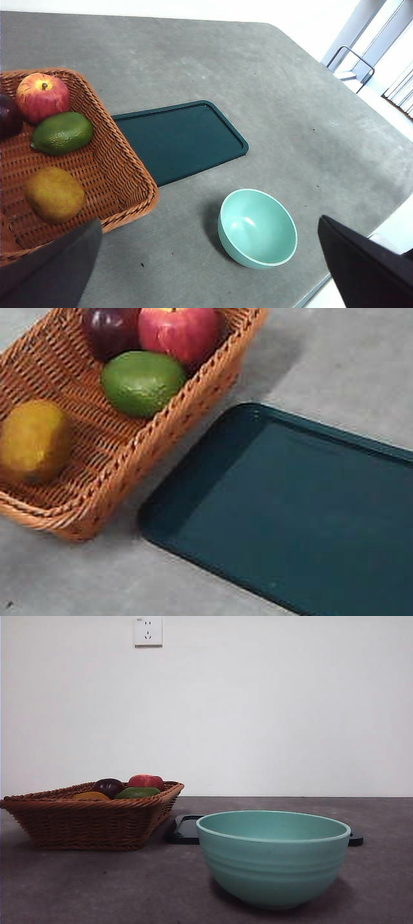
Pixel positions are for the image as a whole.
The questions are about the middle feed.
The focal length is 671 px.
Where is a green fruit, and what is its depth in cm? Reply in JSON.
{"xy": [143, 383], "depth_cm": 54.1}
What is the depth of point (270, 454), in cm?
54.0
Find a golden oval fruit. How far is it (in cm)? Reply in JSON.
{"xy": [34, 439], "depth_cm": 52.6}
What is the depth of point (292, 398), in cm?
58.1
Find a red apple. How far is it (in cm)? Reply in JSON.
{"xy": [179, 322], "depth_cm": 55.4}
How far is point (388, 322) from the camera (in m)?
0.62
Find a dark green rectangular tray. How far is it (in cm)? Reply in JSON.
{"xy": [352, 533], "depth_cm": 47.8}
